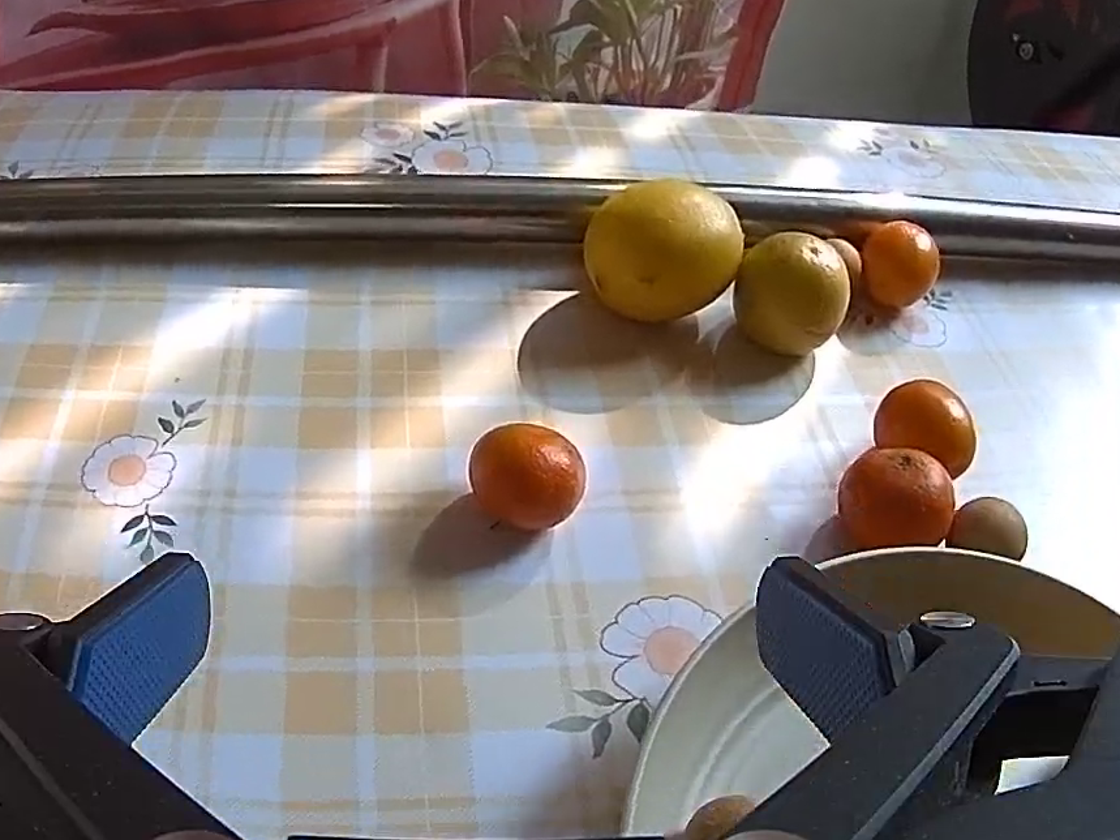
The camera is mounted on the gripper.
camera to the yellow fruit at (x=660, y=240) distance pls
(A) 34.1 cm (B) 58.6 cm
A
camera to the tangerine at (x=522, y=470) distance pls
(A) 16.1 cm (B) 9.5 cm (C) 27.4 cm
C
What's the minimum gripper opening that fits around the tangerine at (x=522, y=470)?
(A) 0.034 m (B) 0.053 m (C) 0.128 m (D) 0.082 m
A
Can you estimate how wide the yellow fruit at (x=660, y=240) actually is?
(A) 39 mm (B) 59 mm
B
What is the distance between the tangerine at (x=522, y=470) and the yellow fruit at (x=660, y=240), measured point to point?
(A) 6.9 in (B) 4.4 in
B
